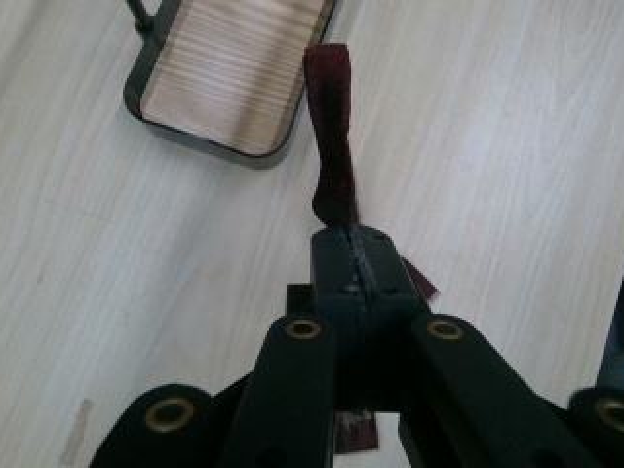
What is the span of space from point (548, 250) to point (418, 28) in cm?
16.8

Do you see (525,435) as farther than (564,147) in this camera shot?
No

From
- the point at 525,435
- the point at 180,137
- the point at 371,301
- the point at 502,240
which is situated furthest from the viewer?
the point at 502,240

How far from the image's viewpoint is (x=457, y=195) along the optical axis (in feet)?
0.884

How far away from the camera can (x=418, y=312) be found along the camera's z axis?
0.082 m

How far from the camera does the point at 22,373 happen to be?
0.250m

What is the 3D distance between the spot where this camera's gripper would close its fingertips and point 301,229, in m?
0.151

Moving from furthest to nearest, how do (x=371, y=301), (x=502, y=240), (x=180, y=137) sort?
(x=502, y=240), (x=180, y=137), (x=371, y=301)

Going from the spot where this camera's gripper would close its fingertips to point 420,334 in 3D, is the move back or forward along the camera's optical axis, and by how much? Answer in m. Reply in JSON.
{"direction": "back", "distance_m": 0.041}

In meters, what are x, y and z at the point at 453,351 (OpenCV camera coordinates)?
(0.022, 0.019, 0.067)

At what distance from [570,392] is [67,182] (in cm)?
33.7

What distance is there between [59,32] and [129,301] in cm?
18.1

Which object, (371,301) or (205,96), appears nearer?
(371,301)

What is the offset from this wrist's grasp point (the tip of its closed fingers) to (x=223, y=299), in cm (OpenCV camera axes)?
(-6.3, 3.2, 14.4)

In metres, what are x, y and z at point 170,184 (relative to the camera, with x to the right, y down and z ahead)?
(-0.088, -0.031, 0.264)

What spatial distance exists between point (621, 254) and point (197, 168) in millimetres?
274

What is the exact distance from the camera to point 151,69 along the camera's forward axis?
25.8cm

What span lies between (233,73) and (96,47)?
3.67 inches

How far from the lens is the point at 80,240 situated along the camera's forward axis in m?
0.259

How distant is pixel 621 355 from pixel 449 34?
265 millimetres

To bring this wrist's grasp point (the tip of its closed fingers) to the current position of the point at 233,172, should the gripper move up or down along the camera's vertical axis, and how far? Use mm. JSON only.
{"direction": "up", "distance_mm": 46}

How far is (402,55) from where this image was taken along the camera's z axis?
0.279 metres

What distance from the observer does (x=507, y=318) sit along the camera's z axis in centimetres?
26.2

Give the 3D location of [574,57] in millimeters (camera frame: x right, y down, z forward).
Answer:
(176, -118, 283)

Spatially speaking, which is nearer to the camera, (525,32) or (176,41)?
(176,41)

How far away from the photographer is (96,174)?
263 mm

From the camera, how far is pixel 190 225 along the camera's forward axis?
262 mm
